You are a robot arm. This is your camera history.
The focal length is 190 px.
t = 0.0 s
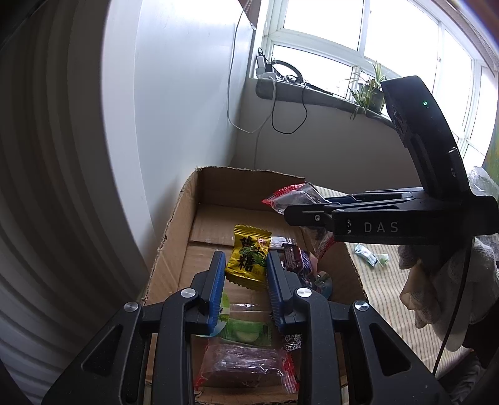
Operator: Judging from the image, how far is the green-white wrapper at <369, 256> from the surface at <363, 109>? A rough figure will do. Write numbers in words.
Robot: sixty centimetres
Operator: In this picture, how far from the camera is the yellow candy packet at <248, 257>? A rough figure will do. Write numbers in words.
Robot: twelve centimetres
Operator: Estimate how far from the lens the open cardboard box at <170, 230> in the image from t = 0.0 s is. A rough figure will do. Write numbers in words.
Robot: sixteen centimetres
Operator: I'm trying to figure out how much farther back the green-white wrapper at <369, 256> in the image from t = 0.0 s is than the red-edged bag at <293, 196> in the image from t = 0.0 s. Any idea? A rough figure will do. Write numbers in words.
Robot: six centimetres
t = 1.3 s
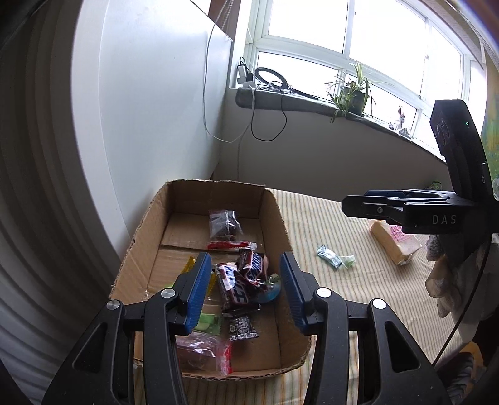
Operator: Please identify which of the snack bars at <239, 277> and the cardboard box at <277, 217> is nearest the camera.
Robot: the snack bars
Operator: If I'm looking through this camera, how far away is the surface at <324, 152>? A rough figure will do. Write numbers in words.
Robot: seventy centimetres
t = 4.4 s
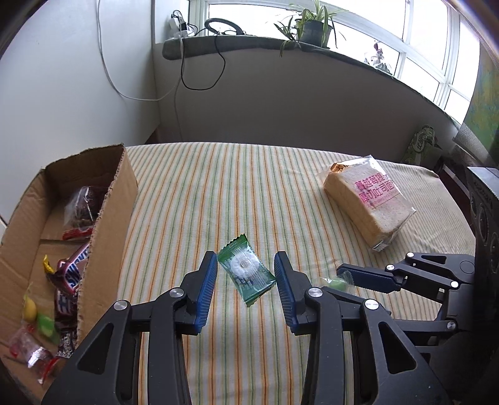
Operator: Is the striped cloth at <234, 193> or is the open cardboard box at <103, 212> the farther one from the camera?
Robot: the striped cloth
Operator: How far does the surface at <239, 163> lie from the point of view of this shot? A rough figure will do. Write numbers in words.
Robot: twenty-five centimetres
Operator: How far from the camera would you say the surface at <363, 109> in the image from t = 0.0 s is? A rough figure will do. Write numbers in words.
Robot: fifty-five centimetres
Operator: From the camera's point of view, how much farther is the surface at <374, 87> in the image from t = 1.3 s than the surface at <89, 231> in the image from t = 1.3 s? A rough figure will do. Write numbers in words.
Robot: eighty-eight centimetres
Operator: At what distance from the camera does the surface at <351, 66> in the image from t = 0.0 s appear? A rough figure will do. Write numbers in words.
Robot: ninety-six centimetres
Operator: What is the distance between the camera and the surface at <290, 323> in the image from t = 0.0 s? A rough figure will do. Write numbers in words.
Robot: six centimetres
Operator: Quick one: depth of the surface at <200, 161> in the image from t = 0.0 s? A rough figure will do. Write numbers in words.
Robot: thirty-three centimetres
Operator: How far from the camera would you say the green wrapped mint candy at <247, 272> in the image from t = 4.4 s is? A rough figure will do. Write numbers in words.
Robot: eleven centimetres
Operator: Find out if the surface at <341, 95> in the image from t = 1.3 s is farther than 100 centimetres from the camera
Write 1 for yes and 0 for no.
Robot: 0
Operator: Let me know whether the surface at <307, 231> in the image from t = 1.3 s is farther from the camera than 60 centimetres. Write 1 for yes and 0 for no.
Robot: 0
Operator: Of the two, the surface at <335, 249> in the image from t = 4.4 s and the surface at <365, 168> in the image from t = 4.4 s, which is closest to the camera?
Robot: the surface at <335, 249> in the image from t = 4.4 s
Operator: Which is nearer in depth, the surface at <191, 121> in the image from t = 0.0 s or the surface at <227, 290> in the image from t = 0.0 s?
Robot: the surface at <227, 290> in the image from t = 0.0 s
